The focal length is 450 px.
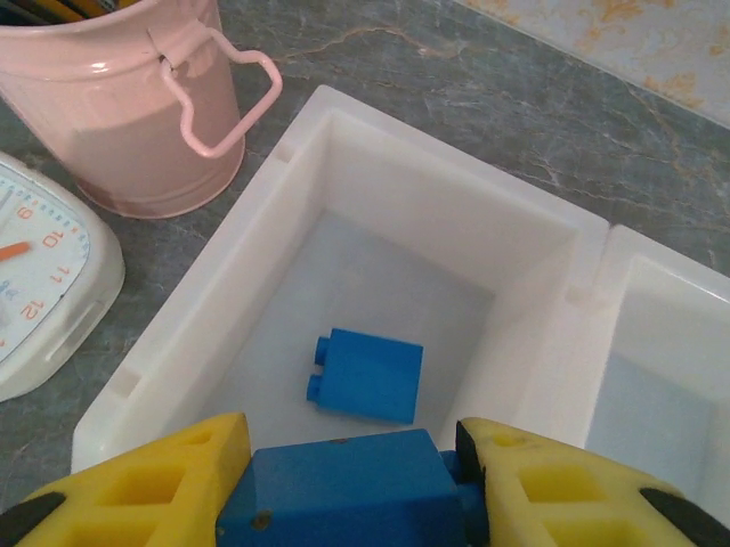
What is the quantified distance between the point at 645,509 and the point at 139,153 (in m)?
0.192

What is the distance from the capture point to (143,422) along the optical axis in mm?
137

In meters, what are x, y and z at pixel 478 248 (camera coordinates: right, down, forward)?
(0.052, -0.011, 0.195)

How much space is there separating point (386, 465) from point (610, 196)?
250mm

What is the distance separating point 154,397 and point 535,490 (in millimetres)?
112

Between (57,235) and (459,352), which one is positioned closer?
(57,235)

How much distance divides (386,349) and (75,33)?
14.5 centimetres

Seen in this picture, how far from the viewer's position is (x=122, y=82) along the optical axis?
146mm

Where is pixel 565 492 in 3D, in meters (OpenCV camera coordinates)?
(0.032, 0.034, 0.070)

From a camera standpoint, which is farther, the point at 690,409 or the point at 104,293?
the point at 690,409

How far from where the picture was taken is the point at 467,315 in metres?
0.222

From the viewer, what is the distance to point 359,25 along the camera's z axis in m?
0.289

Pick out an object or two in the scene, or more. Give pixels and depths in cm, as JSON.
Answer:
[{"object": "white clock", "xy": [34, 285], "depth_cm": 17.8}, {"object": "small blue plastic brick", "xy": [342, 501], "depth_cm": 6.6}]

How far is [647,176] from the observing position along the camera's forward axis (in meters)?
0.273

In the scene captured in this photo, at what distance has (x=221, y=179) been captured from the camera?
0.228m

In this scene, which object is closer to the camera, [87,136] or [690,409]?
[87,136]

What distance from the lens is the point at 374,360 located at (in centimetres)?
18.0

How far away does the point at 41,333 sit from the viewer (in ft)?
0.550
